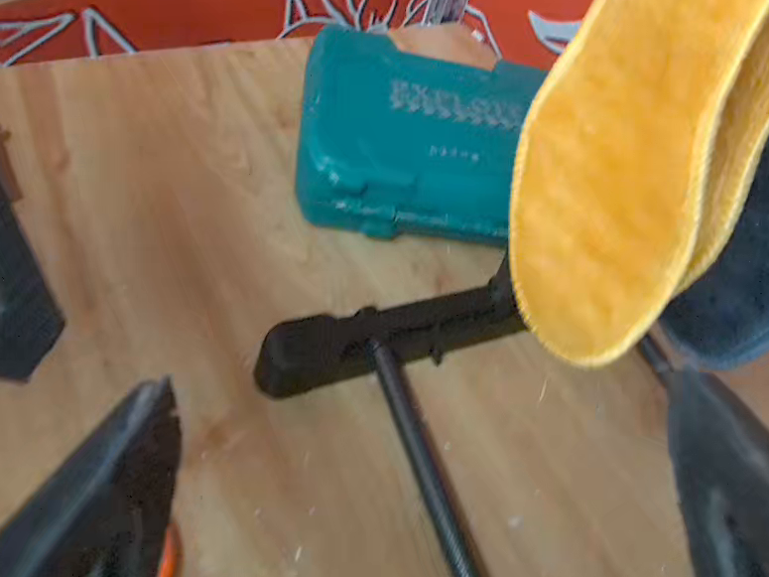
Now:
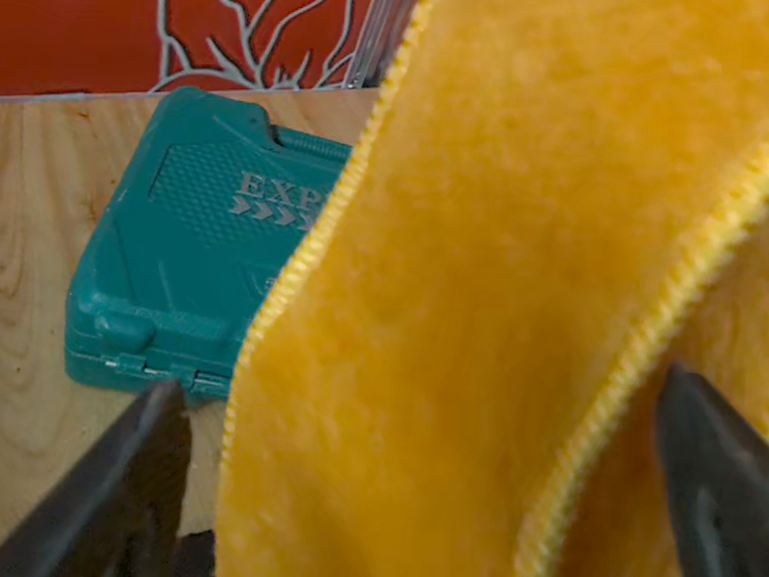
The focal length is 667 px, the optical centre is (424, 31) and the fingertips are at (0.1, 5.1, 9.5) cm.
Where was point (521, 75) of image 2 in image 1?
out of view
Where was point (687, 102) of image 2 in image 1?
out of view
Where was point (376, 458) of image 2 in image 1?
[618, 135]
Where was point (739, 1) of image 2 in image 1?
out of view
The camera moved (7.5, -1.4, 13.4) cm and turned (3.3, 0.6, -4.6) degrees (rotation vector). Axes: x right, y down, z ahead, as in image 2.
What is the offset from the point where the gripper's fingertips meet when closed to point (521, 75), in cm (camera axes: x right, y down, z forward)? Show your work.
Same point in image 1: out of view, so can't triangulate
Depth by eye ≈ 10.8 cm
Right of the camera = (x − centre x) × depth ÷ focal length = (521 − 424) × 10.8 ÷ 667 = 1.6 cm
Down from the camera = (y − centre y) × depth ÷ focal length = (75 − 31) × 10.8 ÷ 667 = 0.7 cm
Offset = (right, down, depth) − fingertips = (1.6, 0.7, 10.8) − (0.1, 5.1, 9.5) = (1.5, -4.4, 1.3) cm
Is that point where the fingertips would close? no
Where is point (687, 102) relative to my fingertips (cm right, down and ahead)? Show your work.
Same point in image 1: out of view, so can't triangulate
Depth by eye ≈ 8.9 cm
Right of the camera = (x − centre x) × depth ÷ focal length = (687 − 424) × 8.9 ÷ 667 = 3.5 cm
Down from the camera = (y − centre y) × depth ÷ focal length = (102 − 31) × 8.9 ÷ 667 = 0.9 cm
Offset = (right, down, depth) − fingertips = (3.5, 0.9, 8.9) − (0.1, 5.1, 9.5) = (3.4, -4.2, -0.6) cm
Is that point where the fingertips would close? no
